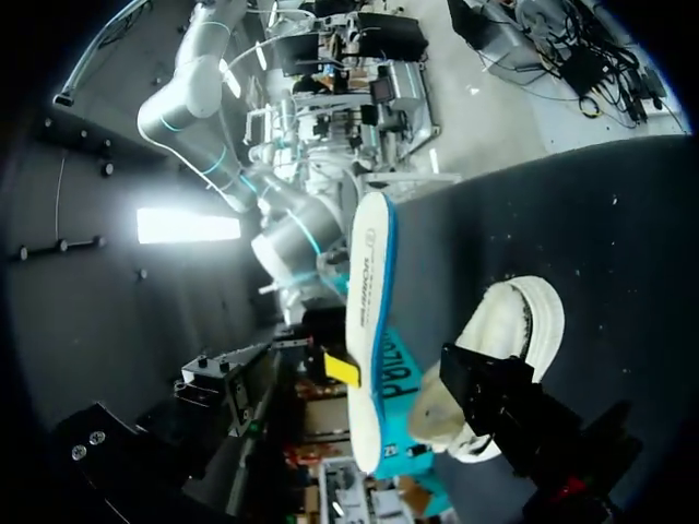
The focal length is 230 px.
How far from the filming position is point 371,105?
1918 millimetres

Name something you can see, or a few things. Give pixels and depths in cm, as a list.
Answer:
- blue underside (378, 362): 13.2 cm

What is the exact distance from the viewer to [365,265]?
0.158 m

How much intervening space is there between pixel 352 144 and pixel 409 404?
3.460m

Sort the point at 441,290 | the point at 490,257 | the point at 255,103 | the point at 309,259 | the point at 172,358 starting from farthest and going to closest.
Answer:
the point at 255,103 > the point at 172,358 > the point at 309,259 > the point at 441,290 > the point at 490,257

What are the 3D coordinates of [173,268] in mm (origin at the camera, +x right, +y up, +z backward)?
(-2420, 34, -2271)

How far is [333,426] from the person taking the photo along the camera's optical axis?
2957 millimetres

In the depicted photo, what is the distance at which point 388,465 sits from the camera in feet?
1.362

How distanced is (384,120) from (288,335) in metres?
2.262

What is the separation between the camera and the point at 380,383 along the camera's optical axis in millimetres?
135

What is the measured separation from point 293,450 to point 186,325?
83.69 inches

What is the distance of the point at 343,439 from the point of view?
88.11 inches

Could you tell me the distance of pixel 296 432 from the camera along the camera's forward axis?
2818 millimetres

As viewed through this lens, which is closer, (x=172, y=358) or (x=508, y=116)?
(x=508, y=116)

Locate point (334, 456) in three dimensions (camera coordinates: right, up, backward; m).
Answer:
(-0.295, -2.189, -2.046)

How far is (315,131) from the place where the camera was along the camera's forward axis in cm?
321.2

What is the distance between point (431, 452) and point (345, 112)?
4.641 meters

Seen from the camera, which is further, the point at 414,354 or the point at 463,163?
the point at 463,163
